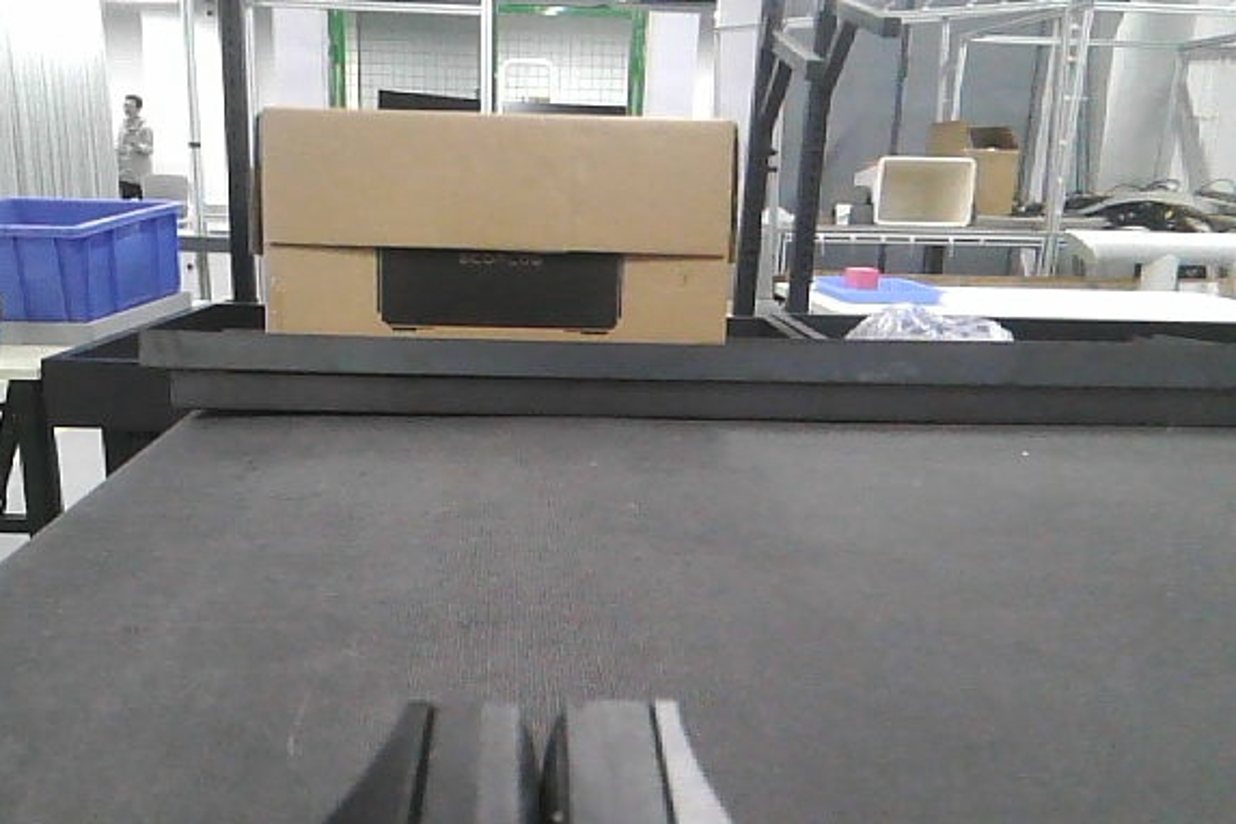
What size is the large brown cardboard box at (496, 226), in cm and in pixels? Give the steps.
Physical span ≈ 44.5 cm
Endpoints: (261, 220), (731, 232)
Apparent span = sqrt((731 - 261)^2 + (232 - 220)^2) = 470 px
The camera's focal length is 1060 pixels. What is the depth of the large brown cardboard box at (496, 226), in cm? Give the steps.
Distance from the camera = focal length * physical span / apparent span = 1060 * 44.5 / 470 = 100.4 cm
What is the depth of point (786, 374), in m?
1.023
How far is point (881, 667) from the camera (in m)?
0.541
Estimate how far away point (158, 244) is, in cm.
175.4
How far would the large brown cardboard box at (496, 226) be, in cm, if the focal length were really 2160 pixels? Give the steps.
Distance from the camera = focal length * physical span / apparent span = 2160 * 44.5 / 470 = 204.5 cm
